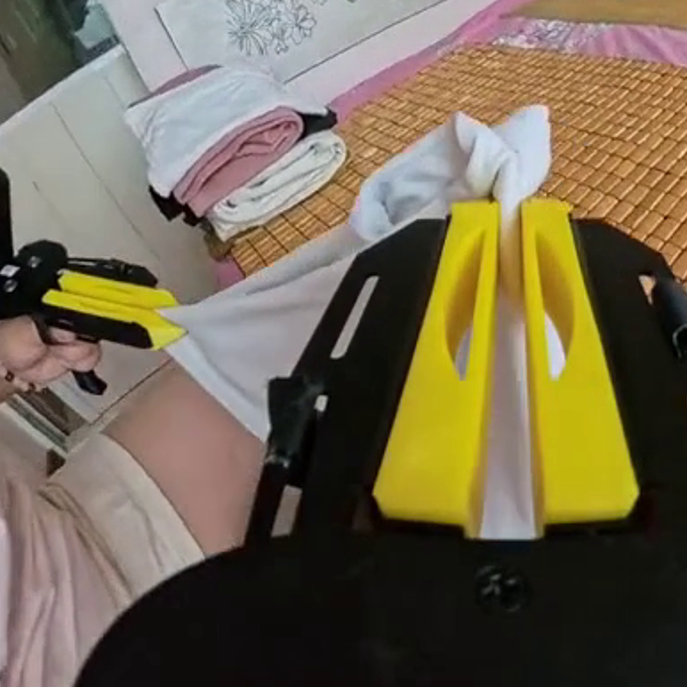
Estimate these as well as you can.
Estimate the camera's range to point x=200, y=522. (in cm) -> about 53.4 centimetres
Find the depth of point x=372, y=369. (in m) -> about 0.083 metres
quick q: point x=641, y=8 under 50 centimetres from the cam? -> no
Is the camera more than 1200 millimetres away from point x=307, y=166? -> no
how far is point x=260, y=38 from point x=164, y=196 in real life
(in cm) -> about 59.4 centimetres
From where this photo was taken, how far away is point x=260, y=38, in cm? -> about 113.5 centimetres
